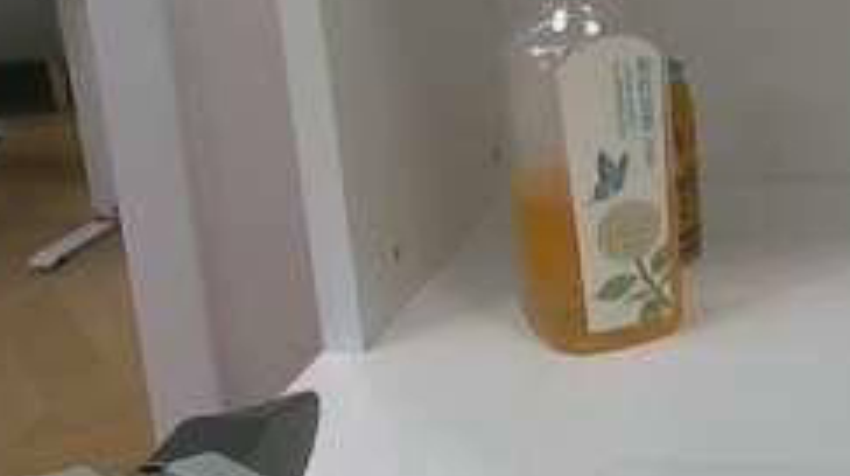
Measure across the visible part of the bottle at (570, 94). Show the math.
Physical size ~ 6.2 cm
Opposite edges: (509, 99), (666, 88)
Apparent size = sqrt((666 - 509)**2 + (99 - 88)**2) = 157 px
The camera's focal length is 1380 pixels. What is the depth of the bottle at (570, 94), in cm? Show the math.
Depth = focal length * physical size / apparent size = 1380 * 6.2 / 157 = 54.5 cm
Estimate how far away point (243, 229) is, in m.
0.857
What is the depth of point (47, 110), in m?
4.567
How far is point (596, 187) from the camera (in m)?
0.538
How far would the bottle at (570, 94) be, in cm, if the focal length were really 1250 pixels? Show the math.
Depth = focal length * physical size / apparent size = 1250 * 6.2 / 157 = 49.4 cm
